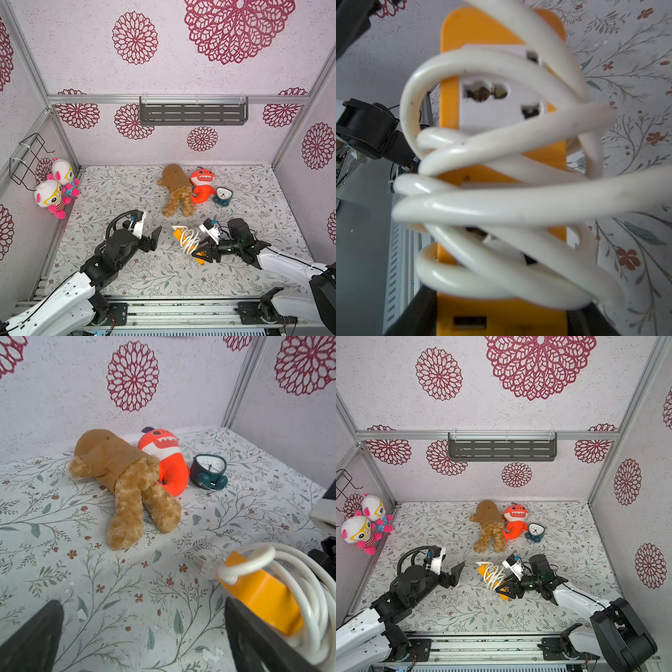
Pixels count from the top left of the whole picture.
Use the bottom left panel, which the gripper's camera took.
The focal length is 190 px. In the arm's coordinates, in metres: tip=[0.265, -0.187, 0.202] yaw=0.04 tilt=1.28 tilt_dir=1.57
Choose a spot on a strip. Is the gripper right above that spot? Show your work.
Strip: pixel (263, 595)
Where the gripper would land: (130, 670)
Offset right in the image ≈ 0.098 m
Offset up in the image ≈ 0.027 m
Image right, in the arm's axes = (cos(yaw), sin(yaw)) = (cos(0.04), sin(0.04)) = (0.999, 0.040)
Image up, in the arm's axes = (-sin(yaw), cos(yaw)) = (-0.040, 0.999)
Move = offset right × image right + offset up × image up = 0.098 × (0.999, 0.040) + 0.027 × (-0.040, 0.999) = (0.097, 0.031) m
Target = tip + move = (0.265, -0.187) + (0.097, 0.031) = (0.362, -0.156) m
Length of the move = √(0.097² + 0.031²) = 0.102 m
Lined up (within 0.02 m)? 0.102 ≥ 0.02, so no
